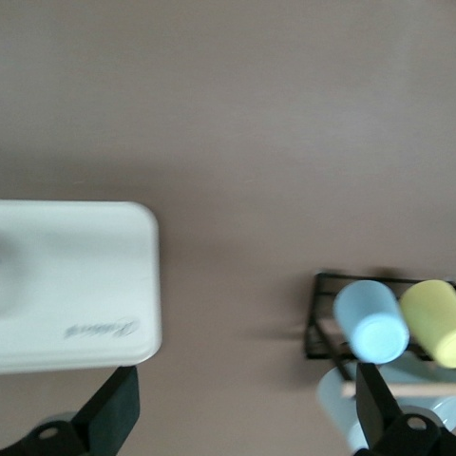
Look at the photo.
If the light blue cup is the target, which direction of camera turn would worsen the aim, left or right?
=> Left
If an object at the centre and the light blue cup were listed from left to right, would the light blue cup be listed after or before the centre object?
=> After
